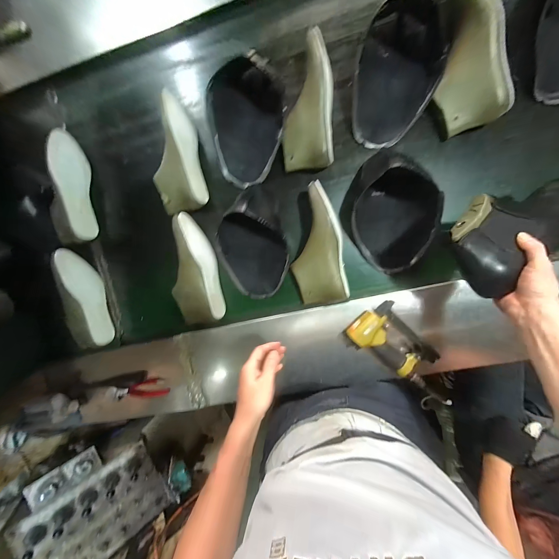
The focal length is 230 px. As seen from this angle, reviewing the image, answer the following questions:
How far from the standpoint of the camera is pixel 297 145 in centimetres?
56.9

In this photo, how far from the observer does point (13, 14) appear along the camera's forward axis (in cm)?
66.2

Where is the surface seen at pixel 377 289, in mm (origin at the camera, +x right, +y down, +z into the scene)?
(268, 29, 643)

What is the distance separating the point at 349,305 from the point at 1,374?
104.4cm

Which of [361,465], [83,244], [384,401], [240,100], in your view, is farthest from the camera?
[83,244]

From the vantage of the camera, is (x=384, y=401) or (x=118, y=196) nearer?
(x=384, y=401)

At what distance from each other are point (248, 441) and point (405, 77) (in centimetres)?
83.6

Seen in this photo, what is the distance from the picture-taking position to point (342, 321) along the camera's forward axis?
65.6cm

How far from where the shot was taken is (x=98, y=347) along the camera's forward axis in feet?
2.309

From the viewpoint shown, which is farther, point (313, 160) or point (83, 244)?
point (83, 244)

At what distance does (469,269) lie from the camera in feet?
1.348

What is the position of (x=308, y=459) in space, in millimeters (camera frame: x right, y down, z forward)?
(43, 270, 352)

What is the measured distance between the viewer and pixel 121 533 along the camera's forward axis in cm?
76.6

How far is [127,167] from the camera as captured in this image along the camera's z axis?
702 mm

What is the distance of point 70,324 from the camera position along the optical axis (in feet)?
2.301

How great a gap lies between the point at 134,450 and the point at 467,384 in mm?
1093

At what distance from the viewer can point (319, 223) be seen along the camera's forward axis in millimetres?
536

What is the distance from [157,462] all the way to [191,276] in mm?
729

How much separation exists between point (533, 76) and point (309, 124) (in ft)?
1.684

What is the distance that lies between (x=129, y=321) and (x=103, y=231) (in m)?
0.290

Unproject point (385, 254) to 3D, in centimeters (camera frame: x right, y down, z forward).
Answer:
(27.7, -6.4, 61.2)

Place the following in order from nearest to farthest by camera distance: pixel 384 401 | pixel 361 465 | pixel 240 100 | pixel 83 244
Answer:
pixel 361 465 → pixel 240 100 → pixel 384 401 → pixel 83 244

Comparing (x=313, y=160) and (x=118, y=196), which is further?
(x=118, y=196)
